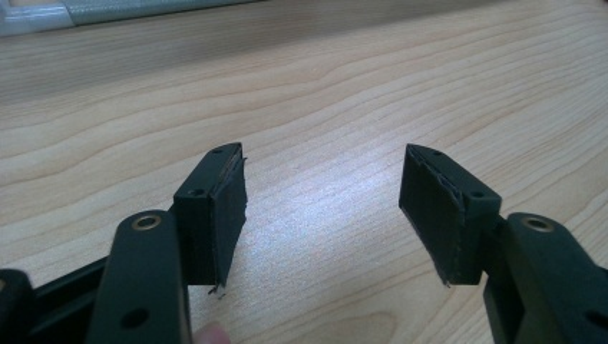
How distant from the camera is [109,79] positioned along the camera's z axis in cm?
15.1

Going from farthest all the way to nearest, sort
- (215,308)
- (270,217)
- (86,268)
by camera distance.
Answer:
(270,217) > (215,308) > (86,268)

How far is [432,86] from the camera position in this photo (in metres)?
0.200

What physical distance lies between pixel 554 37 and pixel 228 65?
28.3 centimetres

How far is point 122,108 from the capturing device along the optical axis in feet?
0.476

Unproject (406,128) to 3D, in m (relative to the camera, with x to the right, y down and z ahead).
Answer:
(0.058, -0.025, 0.177)

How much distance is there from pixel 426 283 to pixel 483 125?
113 mm

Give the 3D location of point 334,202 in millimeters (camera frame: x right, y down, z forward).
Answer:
(14, 14, 143)

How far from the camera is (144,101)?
149 mm

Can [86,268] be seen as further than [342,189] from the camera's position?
No

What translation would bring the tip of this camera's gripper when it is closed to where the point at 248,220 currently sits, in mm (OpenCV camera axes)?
(-28, 25, 23)

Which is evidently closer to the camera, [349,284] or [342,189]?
[349,284]

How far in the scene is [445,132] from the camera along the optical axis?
0.594 feet

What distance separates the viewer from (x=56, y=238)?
0.112m

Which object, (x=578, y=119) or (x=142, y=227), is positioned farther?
(x=578, y=119)

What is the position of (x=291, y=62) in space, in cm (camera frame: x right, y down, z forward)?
(-0.7, -6.5, 18.5)

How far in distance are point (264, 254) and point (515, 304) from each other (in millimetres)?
85

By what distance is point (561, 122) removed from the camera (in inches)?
8.24

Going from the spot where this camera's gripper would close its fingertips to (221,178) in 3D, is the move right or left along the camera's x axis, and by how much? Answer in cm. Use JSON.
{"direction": "left", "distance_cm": 2.7}

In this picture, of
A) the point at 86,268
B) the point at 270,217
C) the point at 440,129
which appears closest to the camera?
the point at 86,268

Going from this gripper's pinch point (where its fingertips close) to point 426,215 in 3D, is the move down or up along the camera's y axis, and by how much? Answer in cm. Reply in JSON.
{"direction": "down", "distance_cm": 1.8}

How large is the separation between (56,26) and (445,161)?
0.640 feet

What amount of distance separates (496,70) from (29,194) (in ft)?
0.918

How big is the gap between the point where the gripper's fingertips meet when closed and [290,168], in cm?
4.1

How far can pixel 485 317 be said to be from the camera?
0.426 ft

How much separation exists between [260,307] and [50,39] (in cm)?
16.7

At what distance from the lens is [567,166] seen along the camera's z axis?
0.616ft
